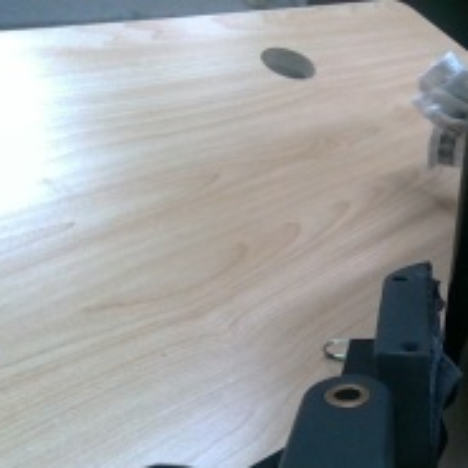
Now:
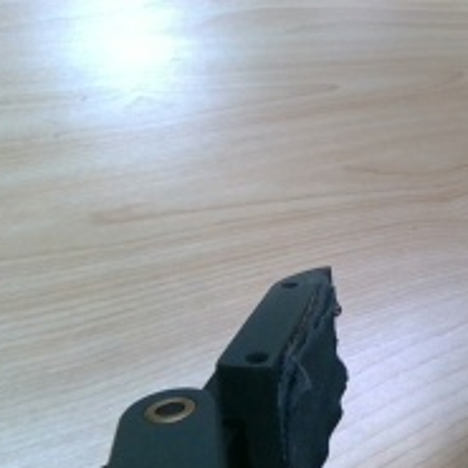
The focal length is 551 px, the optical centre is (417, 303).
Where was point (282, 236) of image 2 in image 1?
[9, 404]
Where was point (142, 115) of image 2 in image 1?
out of view
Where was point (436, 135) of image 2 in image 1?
[188, 248]
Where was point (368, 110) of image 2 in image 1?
[110, 240]
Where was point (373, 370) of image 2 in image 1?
out of view
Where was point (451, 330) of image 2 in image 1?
[203, 452]
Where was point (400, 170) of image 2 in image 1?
[148, 297]
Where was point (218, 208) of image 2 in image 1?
out of view
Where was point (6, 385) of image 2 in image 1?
out of view
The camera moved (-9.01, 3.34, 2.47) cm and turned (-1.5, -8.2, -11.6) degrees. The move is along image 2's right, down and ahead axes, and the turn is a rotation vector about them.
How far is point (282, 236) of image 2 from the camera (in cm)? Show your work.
Match in image 1: (9, 404)
Lens distortion: small
With the camera's turn undone = (9, 404) rotated by (1.5, 8.2, 11.6) degrees = (111, 312)
Parallax in x = 111 - 282 = -171 px
Pixels from centre = 111 - 417 = -306 px
Depth = (focal length * move right - pixels from centre * move ahead) / parallax = (551 * (-9.01) - (-306) * 2.47) / (-171) = (-4964.51 - (-755.82)) / (-171) = -4208.69 / (-171) = 24.6 cm
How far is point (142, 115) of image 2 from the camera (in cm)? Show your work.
Match in image 1: out of view, so can't triangulate
Estimated depth: about 24.7 cm
